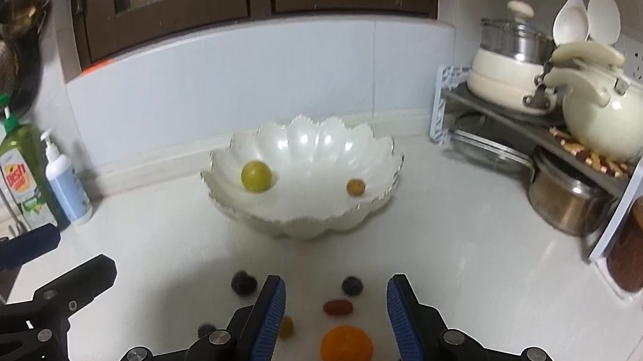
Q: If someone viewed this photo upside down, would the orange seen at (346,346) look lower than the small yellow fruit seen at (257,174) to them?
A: no
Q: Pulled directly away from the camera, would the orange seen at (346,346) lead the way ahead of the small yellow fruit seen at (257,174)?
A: no
